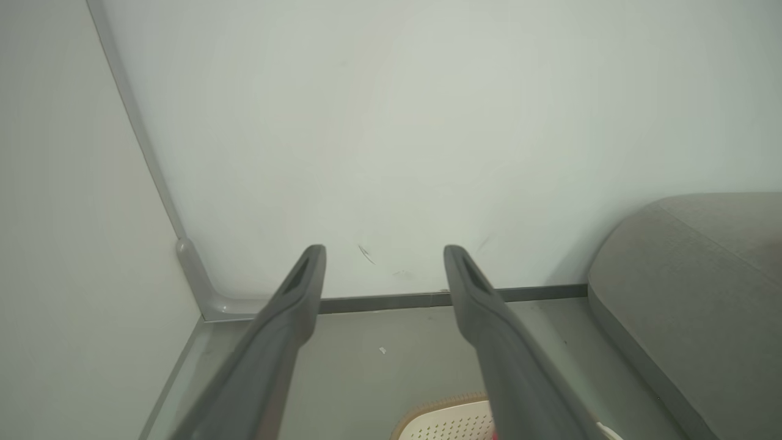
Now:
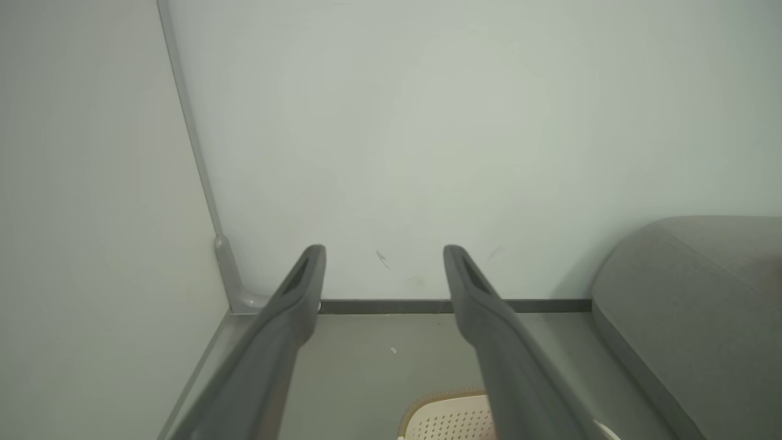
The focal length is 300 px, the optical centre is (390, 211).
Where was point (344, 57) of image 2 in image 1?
[309, 28]
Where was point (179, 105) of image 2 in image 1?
[119, 92]
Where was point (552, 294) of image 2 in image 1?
[547, 281]
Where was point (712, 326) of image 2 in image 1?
[719, 314]
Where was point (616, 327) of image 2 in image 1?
[615, 314]
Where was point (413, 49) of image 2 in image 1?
[389, 17]
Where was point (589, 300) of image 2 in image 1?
[584, 285]
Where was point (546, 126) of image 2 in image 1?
[539, 103]
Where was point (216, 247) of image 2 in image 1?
[179, 251]
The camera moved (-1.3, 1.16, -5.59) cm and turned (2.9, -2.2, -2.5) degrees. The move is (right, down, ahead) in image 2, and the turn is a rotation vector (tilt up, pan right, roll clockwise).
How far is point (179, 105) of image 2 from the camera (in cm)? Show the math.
In image 1: (119, 92)
Lens distortion: too large to triangulate
Estimated depth ≈ 48.8 cm
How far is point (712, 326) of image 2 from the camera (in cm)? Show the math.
In image 1: (719, 314)
Lens distortion: too large to triangulate
Estimated depth ≈ 43.9 cm
